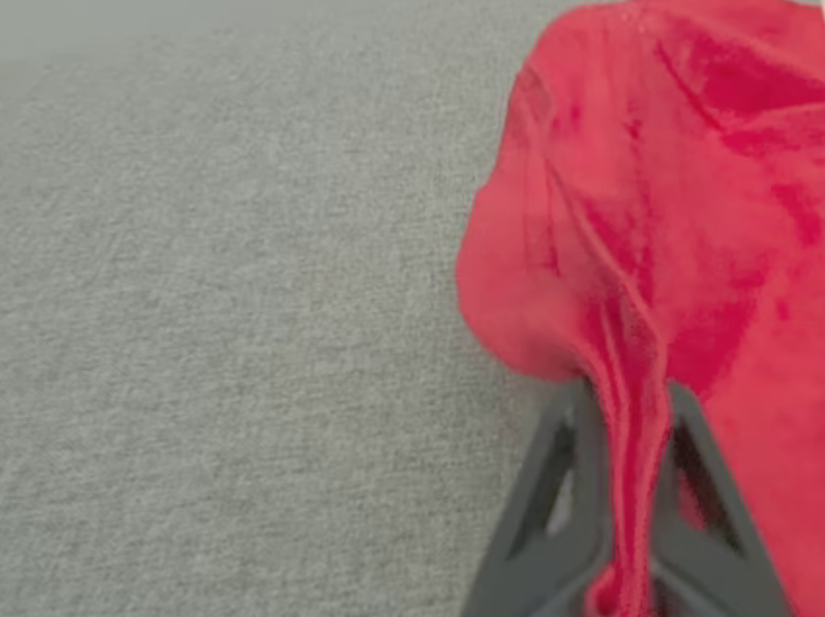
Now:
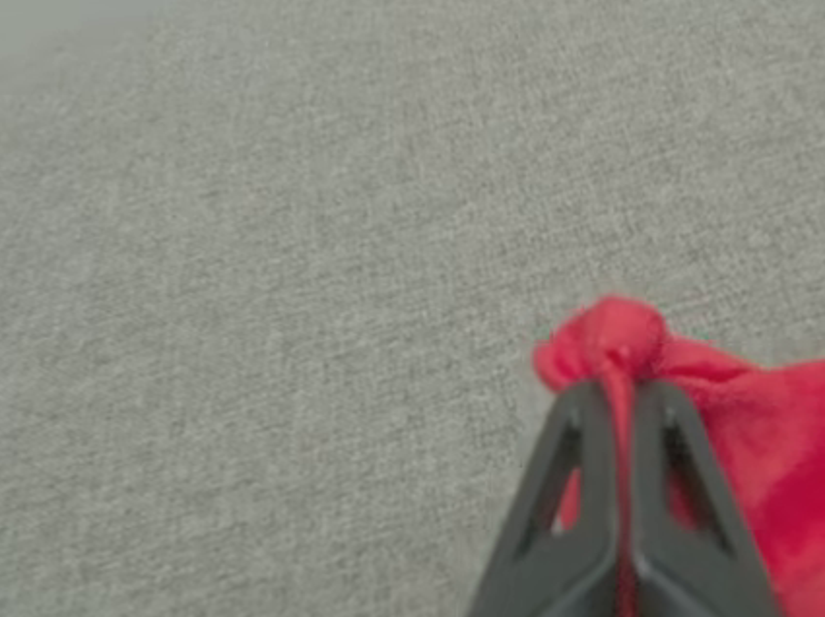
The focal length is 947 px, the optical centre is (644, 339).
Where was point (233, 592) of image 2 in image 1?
[348, 413]
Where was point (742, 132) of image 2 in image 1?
hidden
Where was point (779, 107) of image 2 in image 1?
hidden
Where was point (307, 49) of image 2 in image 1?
[438, 56]
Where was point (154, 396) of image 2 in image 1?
[298, 283]
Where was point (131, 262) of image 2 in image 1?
[286, 191]
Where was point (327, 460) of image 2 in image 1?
[426, 338]
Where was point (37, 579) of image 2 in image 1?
[201, 391]
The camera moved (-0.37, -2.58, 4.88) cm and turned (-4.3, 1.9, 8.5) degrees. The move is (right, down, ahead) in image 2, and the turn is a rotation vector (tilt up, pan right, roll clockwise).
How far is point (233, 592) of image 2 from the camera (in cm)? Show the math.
In image 1: (348, 413)
Lens distortion: small
Corrected for the turn = (348, 413) rotated by (4.3, -1.9, -8.5) degrees = (324, 388)
Parallax in y = 388 - 592 = -204 px
Pixels from centre = 388 - 339 = 49 px
Depth = (focal length × move down - pixels from centre × move ahead) / parallax = (947 × (-2.58) - 49 × 4.88) / (-204) = (-2443.26 - 239.12) / (-204) = -2682.38 / (-204) = 13.1 cm
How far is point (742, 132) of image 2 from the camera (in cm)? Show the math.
In image 1: hidden, so can't triangulate
Depth by eye ≈ 17.3 cm
